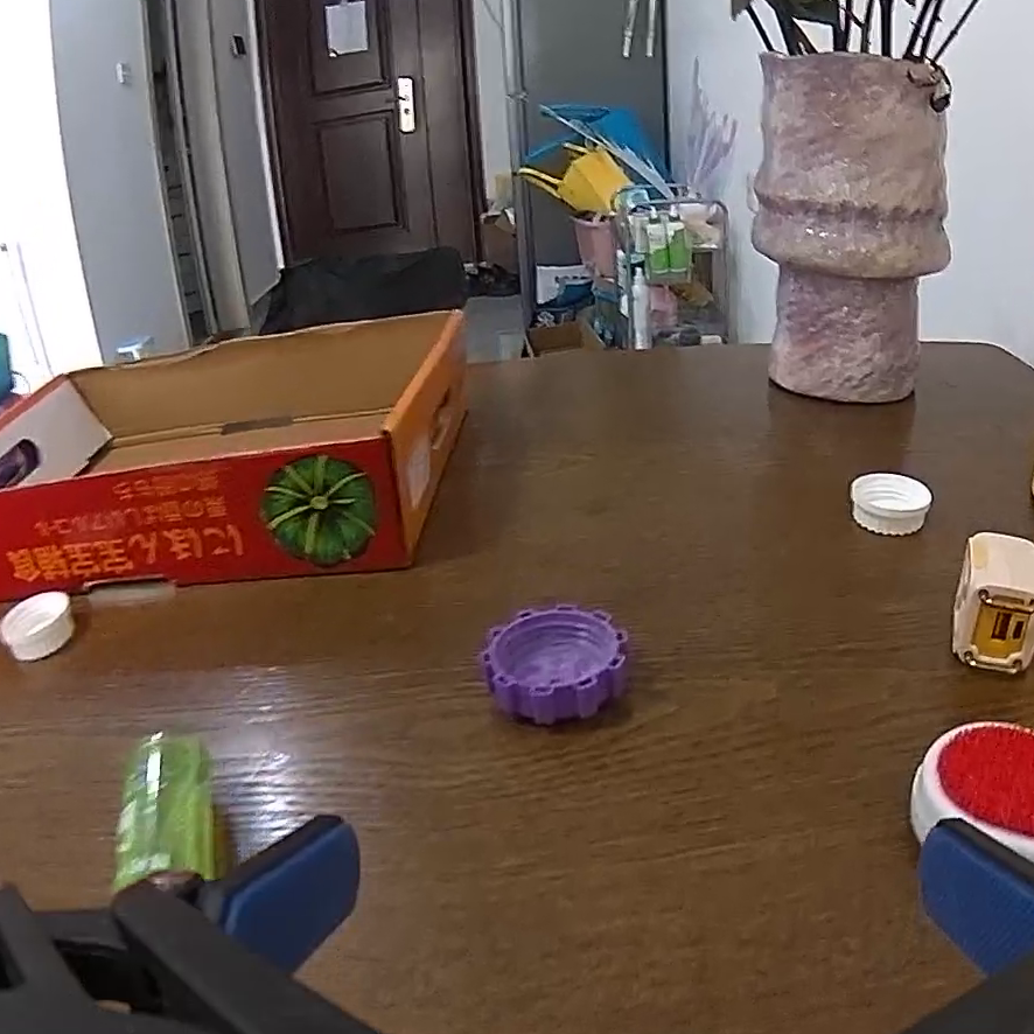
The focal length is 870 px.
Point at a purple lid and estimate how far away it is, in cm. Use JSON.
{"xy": [553, 664], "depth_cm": 31.6}
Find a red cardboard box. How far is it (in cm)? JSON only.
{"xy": [300, 454], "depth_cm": 36.6}
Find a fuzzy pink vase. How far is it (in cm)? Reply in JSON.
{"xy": [851, 180], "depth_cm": 47.7}
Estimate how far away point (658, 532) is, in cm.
43.0
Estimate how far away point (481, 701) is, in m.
0.327
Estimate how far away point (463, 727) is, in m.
0.315
